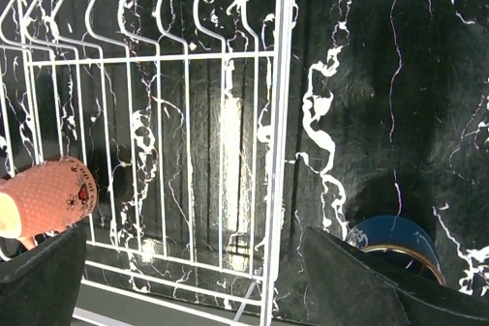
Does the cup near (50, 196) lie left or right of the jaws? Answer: left
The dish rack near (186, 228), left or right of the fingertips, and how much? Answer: 0.4 inches to the left
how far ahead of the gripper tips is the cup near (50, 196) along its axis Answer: approx. 5.1 inches
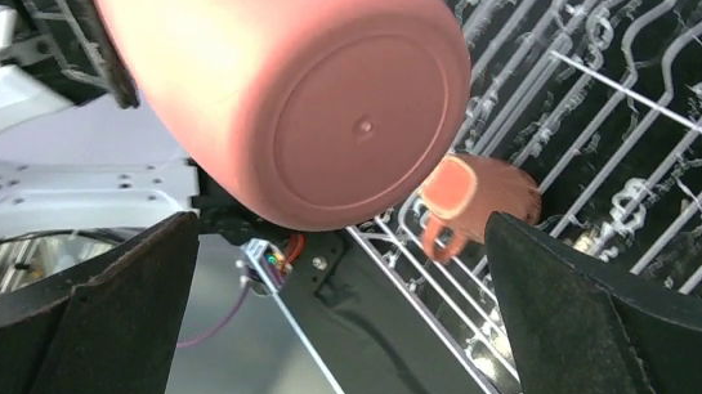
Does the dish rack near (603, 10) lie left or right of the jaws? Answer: right
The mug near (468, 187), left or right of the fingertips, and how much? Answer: 3.4 inches to the right
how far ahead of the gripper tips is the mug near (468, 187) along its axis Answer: approx. 5.0 inches
